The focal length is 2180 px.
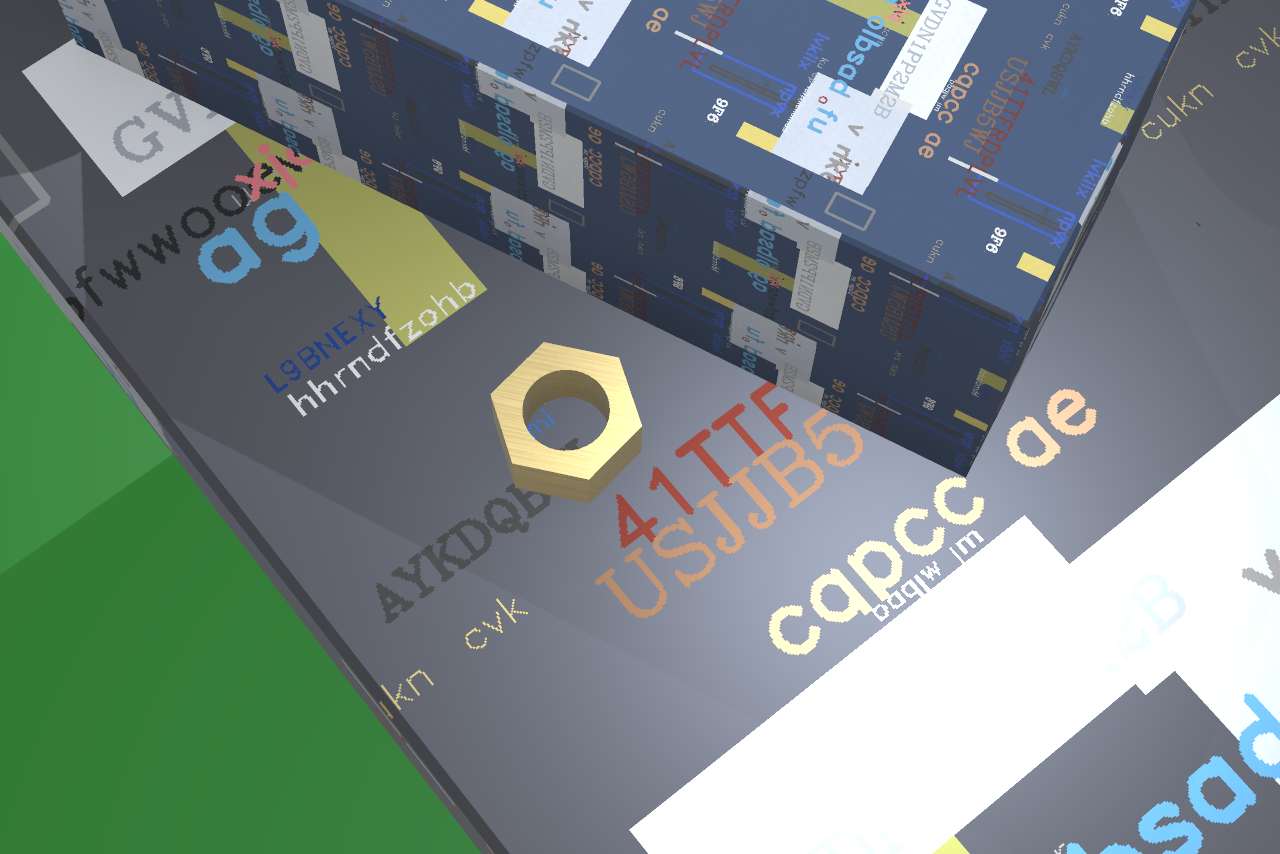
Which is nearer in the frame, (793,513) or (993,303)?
(993,303)

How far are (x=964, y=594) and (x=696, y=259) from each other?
8.3 cm

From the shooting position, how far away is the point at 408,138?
0.416 metres

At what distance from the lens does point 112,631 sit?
1175 millimetres

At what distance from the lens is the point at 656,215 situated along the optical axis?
0.392m

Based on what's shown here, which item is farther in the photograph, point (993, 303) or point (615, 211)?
point (615, 211)

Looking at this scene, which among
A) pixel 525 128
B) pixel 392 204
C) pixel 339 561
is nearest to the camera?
pixel 525 128

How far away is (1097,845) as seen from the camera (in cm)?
39.9

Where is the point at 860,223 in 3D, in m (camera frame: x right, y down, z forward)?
(0.037, -0.034, 0.365)

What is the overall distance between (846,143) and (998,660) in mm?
106

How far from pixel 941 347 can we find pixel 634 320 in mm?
78

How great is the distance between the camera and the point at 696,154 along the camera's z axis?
1.214 feet

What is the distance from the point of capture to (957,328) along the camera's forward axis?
0.372 metres

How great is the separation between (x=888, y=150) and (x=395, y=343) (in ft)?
0.378

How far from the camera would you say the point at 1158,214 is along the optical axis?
0.447 m

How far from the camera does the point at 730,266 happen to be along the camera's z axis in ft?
1.296

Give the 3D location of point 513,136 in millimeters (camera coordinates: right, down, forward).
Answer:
(-23, -52, 393)
